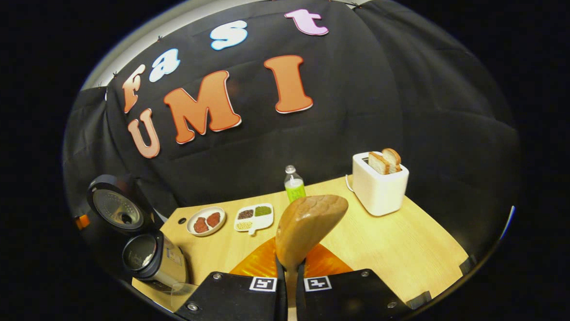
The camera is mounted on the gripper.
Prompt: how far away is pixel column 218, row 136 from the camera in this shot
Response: The depth is 656 millimetres.

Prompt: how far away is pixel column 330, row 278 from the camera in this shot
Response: The depth is 60 millimetres.

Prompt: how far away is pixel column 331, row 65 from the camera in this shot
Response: The depth is 548 millimetres.

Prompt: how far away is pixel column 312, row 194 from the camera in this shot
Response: The depth is 645 millimetres.

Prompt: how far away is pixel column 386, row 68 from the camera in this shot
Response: The depth is 531 millimetres.

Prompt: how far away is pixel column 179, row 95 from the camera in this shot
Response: The depth is 543 millimetres.

